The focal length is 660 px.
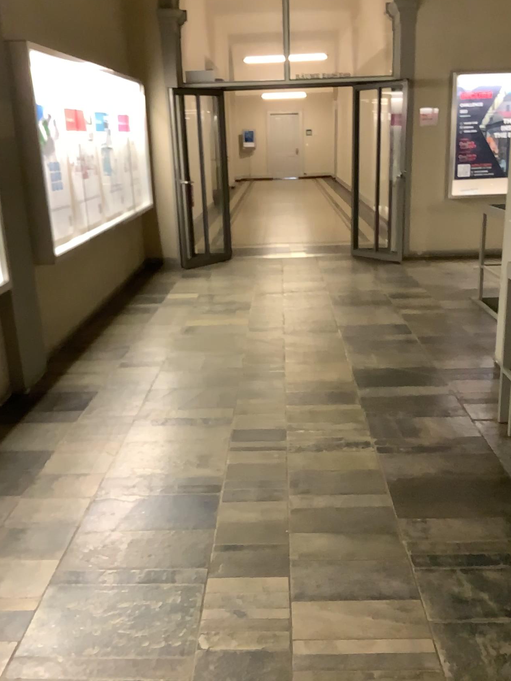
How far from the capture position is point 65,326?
197 inches

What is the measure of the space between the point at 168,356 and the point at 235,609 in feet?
9.08

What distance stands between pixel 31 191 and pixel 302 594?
3.13 meters

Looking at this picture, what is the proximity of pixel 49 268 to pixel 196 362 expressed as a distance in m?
1.23

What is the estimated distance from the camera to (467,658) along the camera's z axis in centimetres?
204

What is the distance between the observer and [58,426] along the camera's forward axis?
149 inches

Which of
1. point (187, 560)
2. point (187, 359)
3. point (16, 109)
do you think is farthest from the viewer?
point (187, 359)

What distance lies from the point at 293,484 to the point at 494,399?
4.40 feet

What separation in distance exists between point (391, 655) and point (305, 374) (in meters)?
2.46

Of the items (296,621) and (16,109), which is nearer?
(296,621)

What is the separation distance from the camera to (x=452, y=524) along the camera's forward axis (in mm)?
2714

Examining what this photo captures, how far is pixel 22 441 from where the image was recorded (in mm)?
3619

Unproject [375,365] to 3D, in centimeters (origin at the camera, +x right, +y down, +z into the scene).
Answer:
(84, 17, 454)

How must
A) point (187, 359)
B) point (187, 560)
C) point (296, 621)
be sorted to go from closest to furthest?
point (296, 621)
point (187, 560)
point (187, 359)

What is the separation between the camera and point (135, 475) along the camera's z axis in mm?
3213

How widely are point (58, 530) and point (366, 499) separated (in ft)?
4.35

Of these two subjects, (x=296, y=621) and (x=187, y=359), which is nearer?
(x=296, y=621)

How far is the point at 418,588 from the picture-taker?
92.7 inches

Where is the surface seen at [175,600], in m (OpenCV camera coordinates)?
(-0.28, 0.91, 2.34)

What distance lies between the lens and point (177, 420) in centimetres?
381

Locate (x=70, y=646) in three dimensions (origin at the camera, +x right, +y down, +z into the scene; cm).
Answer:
(-59, 99, 216)

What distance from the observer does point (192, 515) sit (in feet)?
9.38
